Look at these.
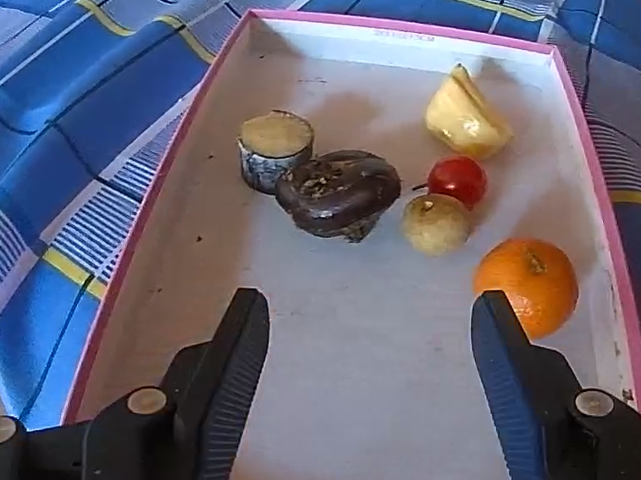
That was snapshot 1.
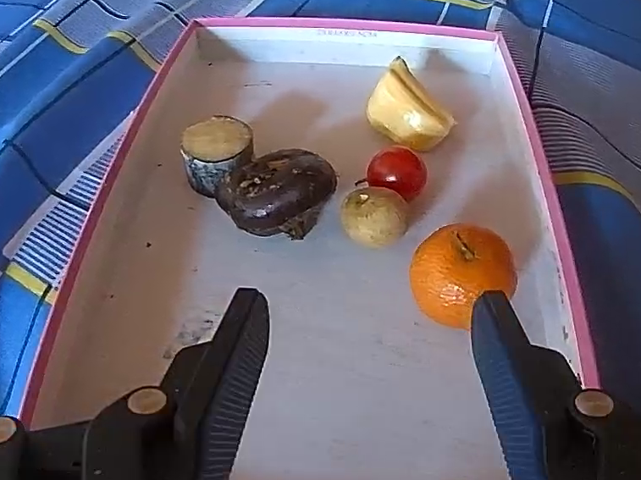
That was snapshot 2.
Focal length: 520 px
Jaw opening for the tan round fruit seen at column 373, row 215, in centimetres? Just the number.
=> 2.8
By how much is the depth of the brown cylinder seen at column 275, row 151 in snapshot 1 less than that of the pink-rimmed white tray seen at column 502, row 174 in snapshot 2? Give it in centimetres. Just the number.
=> 3.3
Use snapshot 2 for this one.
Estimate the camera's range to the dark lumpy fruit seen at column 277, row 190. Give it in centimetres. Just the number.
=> 19.9
